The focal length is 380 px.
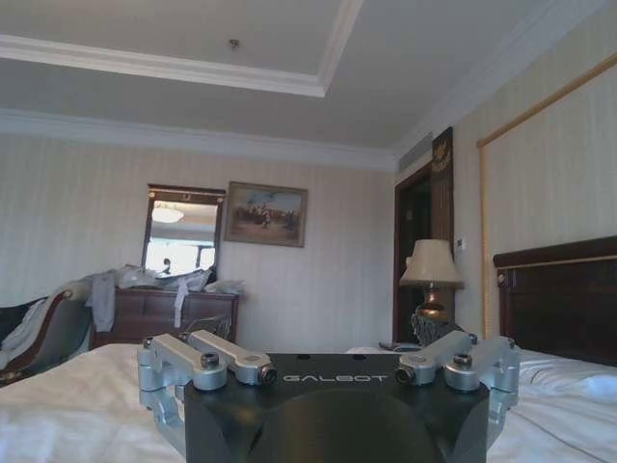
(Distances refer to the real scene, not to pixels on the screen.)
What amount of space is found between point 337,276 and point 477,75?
7.145 feet

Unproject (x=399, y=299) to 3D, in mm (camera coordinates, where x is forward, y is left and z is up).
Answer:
(3786, -954, -653)

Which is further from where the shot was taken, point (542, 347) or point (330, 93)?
point (330, 93)

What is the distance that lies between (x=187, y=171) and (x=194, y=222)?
54.1 centimetres

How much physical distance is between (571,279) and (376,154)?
269.7 centimetres

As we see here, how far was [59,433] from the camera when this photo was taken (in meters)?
0.69

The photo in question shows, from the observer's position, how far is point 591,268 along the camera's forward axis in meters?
1.61

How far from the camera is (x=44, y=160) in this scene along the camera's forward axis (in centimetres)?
362.2

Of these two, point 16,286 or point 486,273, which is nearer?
point 486,273

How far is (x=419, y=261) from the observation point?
8.587 feet

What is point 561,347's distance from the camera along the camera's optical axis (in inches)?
68.63

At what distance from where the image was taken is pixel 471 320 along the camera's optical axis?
2.51 m

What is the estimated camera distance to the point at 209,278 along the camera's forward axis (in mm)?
3559

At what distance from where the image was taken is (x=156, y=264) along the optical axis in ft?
11.78

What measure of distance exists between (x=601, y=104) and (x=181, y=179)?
332.7 centimetres

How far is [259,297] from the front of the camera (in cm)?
373.8

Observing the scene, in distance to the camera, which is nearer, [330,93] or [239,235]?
[330,93]

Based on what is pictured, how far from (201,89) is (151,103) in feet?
1.91

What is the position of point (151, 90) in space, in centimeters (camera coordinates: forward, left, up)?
(310.1, 126.3, 119.5)

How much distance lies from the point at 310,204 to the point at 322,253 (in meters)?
0.52

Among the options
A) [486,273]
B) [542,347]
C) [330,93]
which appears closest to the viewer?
[542,347]

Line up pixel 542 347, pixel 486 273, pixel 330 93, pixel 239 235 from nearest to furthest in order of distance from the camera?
1. pixel 542 347
2. pixel 486 273
3. pixel 330 93
4. pixel 239 235

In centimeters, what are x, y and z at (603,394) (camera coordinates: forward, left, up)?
(119.1, -94.9, -50.8)
